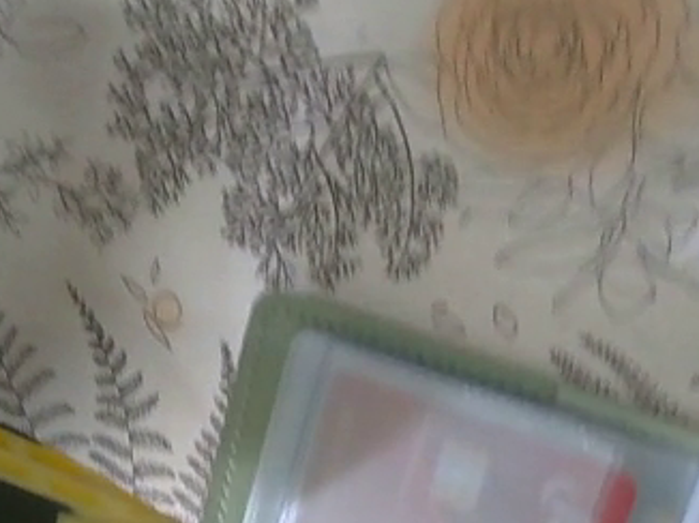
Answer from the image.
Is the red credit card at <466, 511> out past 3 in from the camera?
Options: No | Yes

Yes

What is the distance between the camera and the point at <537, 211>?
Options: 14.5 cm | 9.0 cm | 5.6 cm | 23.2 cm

14.5 cm

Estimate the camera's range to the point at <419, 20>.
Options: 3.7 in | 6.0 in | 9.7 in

6.0 in

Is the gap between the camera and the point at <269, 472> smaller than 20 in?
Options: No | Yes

Yes

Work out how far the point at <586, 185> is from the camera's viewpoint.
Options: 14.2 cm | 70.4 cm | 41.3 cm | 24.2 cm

14.2 cm

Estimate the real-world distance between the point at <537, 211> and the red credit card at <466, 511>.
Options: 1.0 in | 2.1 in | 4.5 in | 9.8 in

2.1 in

